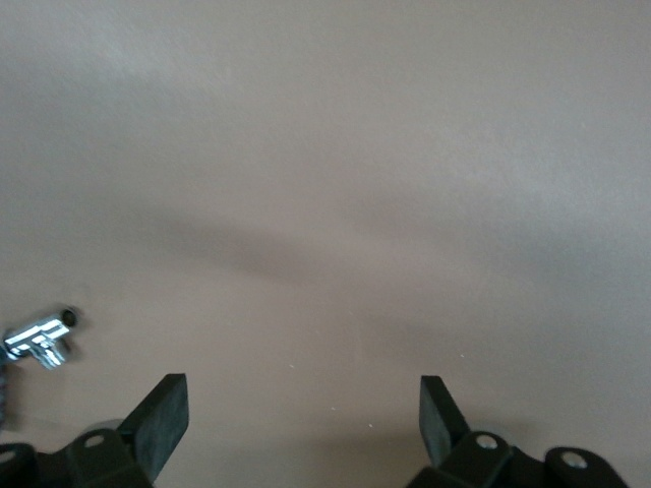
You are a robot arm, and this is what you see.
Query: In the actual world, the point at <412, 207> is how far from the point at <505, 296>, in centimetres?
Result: Roughly 10.1cm
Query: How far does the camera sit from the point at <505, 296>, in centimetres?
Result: Roughly 29.8cm
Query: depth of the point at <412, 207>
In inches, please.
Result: Roughly 11.0in
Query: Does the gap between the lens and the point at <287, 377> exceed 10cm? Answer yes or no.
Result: Yes
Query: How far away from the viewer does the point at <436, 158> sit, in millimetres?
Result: Roughly 271mm
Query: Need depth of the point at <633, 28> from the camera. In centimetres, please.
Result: Roughly 25.0cm
